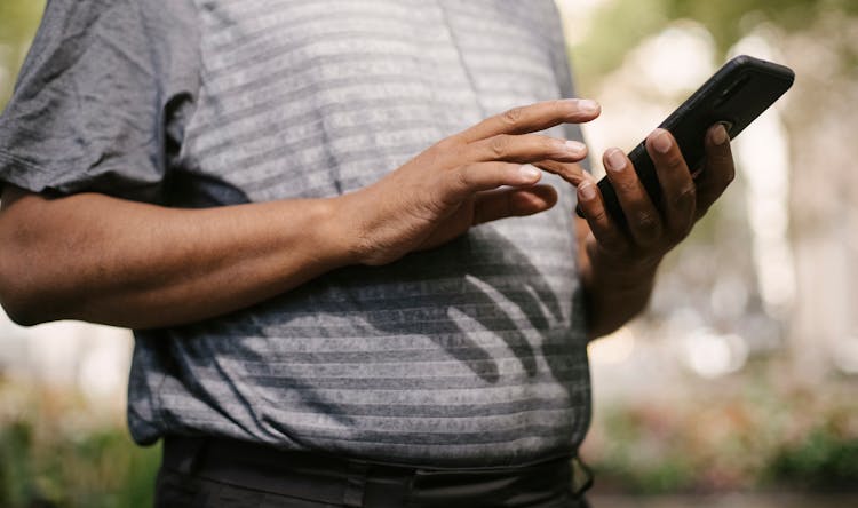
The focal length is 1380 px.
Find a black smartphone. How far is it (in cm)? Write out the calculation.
Pixel: (701, 114)
Opposite edges: (580, 215), (777, 64)
Apparent size = √((777 − 580)² + (215 − 64)²) = 248 px
True size ≈ 14.8 cm
Depth = focal length × true size ÷ apparent size = 1380 × 14.8 ÷ 248 = 82.4 cm
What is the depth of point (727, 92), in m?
0.809
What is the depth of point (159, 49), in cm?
90.1
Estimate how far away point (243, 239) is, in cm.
85.7
